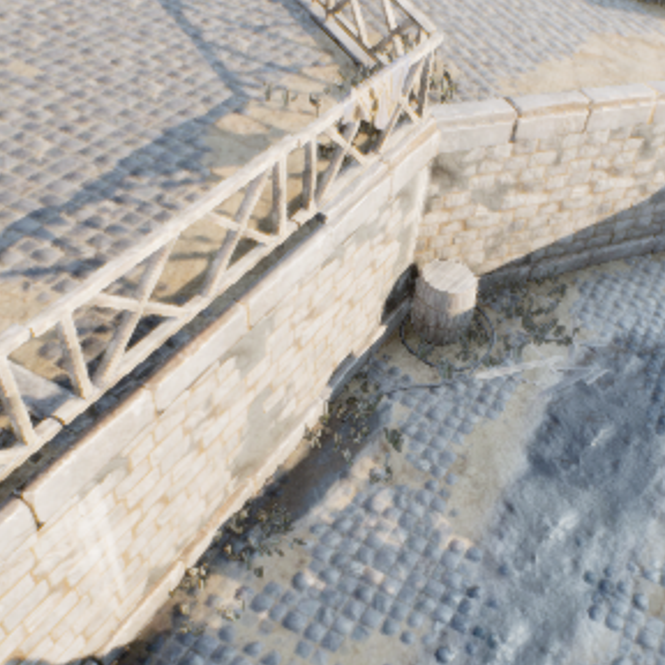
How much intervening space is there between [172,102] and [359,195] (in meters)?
3.04

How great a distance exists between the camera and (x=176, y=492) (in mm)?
8233

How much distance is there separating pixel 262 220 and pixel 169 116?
249 centimetres

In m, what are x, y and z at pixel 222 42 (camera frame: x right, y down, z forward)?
(-1.53, -4.24, 12.29)

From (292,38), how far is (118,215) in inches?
213

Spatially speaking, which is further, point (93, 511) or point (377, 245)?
point (377, 245)

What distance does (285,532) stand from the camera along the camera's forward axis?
945 centimetres

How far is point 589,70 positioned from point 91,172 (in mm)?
8455

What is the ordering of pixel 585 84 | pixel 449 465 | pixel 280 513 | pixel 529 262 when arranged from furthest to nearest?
1. pixel 529 262
2. pixel 585 84
3. pixel 449 465
4. pixel 280 513

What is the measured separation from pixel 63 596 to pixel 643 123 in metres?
11.2

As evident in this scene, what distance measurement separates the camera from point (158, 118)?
10.4m

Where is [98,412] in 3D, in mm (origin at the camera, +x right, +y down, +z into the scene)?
(-1960, 734, 6651)

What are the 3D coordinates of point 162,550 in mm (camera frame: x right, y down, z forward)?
(-1887, 2516, 8460)

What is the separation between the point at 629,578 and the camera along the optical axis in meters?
9.18

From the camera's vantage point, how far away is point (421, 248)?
486 inches

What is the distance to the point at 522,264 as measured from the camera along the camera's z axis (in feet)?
44.9

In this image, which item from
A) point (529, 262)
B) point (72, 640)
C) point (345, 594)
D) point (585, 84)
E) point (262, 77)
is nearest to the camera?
point (72, 640)

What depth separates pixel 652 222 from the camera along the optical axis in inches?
572

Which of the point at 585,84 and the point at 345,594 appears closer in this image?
the point at 345,594

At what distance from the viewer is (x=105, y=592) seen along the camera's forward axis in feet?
25.2

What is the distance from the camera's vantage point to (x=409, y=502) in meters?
10.0

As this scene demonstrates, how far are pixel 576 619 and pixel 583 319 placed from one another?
6.13 m
